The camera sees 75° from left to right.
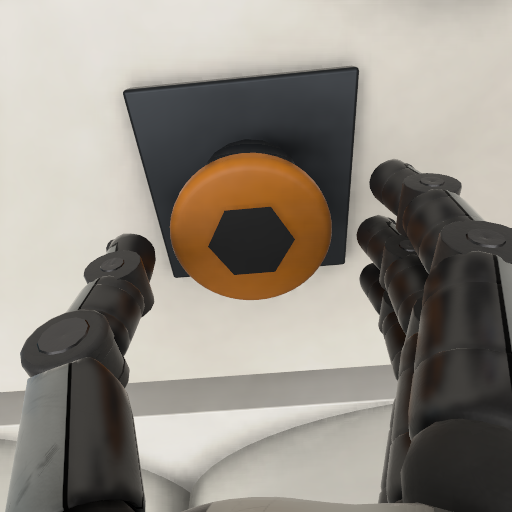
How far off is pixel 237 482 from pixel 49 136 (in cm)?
33.5

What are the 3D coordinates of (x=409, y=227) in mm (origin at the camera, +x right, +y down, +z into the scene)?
(43, -8, 95)

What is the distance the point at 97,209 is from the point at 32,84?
0.222 feet

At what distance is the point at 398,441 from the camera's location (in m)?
0.07

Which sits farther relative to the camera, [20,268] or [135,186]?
[20,268]

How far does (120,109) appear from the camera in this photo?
0.17 metres

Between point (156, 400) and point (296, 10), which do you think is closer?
point (296, 10)

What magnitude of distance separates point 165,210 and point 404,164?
12.5 cm

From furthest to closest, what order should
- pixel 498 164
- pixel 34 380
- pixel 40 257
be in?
pixel 40 257 > pixel 498 164 > pixel 34 380

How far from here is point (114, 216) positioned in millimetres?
201

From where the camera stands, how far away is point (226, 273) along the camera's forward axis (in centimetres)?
14.7

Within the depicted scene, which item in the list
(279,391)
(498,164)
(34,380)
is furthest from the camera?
(279,391)

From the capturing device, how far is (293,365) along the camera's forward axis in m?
0.28

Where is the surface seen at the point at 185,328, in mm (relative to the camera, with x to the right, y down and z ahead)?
(-53, 55, 253)

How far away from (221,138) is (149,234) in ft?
0.26

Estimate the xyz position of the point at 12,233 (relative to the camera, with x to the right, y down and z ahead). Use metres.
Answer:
(-0.149, -0.014, 0.206)

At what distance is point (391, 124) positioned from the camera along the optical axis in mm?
174

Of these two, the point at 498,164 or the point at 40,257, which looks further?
the point at 40,257

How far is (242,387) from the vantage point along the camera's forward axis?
334 mm

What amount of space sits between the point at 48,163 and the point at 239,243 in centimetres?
12.4

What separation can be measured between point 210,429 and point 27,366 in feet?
0.94

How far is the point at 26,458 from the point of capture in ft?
0.21

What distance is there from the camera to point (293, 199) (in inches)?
5.06
